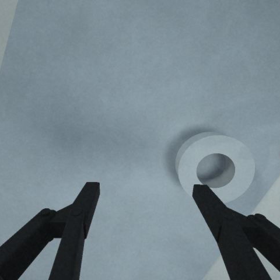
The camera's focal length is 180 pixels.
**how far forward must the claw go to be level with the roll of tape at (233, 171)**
Around 0.038m to go.

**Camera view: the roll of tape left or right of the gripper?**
The answer is right.

